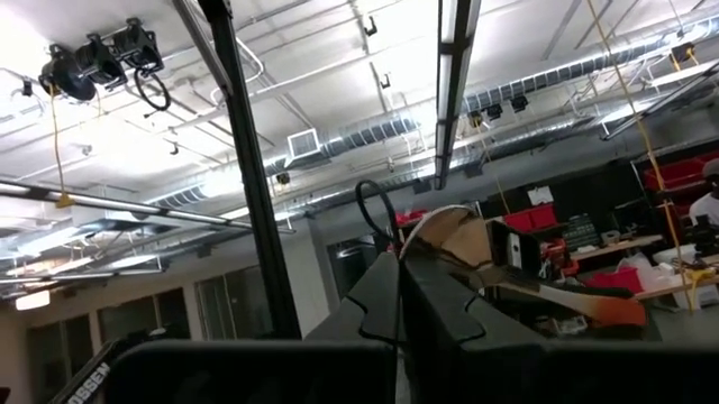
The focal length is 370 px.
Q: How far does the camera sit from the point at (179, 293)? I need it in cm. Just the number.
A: 492.7
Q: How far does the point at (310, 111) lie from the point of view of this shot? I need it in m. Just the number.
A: 3.597
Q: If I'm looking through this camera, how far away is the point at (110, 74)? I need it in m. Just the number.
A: 2.284
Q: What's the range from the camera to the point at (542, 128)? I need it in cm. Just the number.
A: 436.1
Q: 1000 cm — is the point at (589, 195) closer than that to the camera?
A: Yes.
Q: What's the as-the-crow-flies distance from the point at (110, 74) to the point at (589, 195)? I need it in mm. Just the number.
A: 4845
